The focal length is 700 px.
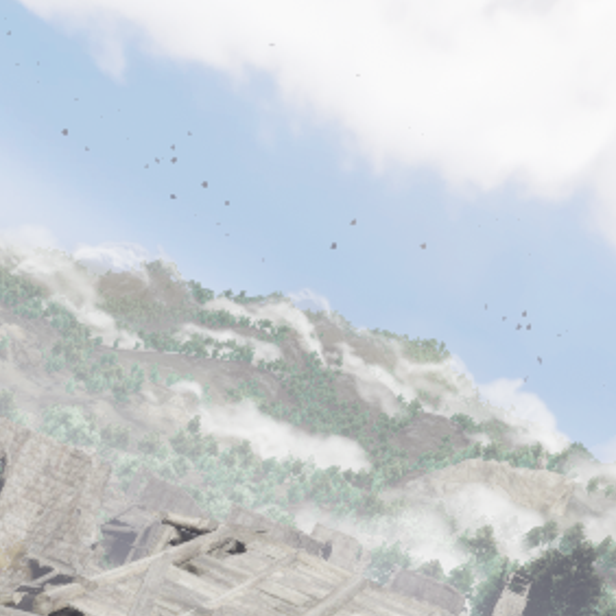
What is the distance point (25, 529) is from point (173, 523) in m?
12.8

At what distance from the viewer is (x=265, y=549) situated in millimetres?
19811

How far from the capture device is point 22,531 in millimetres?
31393

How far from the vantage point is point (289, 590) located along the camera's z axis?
57.3 ft

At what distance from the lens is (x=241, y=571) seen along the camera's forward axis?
719 inches

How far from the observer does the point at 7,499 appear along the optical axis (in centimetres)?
3241

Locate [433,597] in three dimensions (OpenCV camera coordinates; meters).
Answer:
(8.90, 20.79, 46.33)

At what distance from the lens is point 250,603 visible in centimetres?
1665

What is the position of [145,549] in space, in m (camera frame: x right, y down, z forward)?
(-13.31, 20.37, 57.79)

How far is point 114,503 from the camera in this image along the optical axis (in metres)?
59.6

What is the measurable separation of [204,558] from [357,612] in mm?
4568

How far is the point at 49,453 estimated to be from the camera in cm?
3291

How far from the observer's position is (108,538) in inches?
2248

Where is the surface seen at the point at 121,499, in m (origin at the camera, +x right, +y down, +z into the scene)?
(-15.56, 16.71, 60.38)
